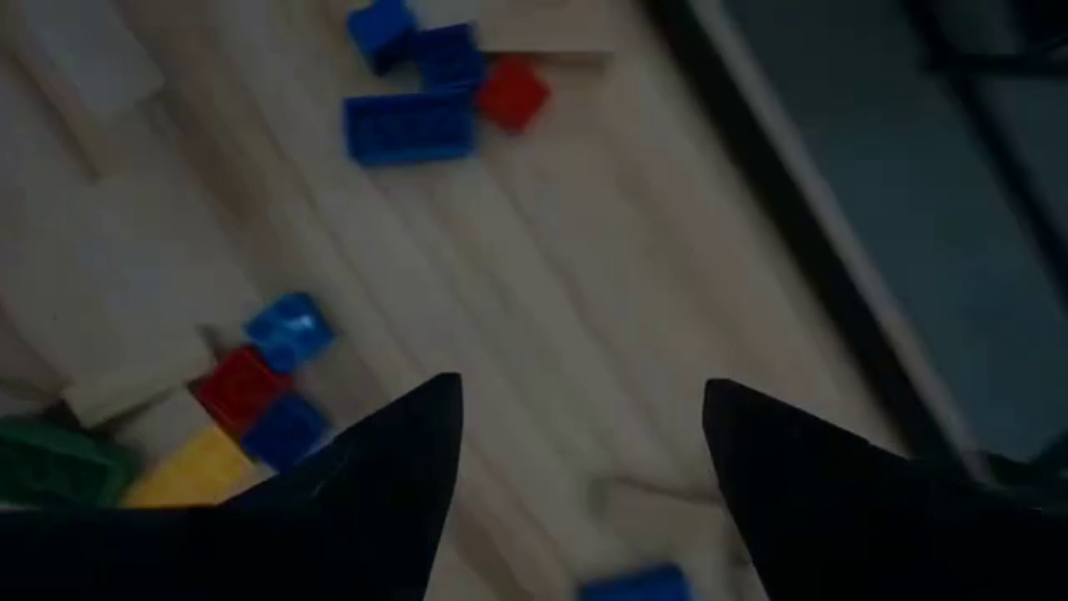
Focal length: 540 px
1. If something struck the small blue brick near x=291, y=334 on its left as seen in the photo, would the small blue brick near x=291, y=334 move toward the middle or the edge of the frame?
the middle
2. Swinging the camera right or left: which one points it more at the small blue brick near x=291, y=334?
left
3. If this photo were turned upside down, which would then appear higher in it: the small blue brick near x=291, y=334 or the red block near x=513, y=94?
the small blue brick
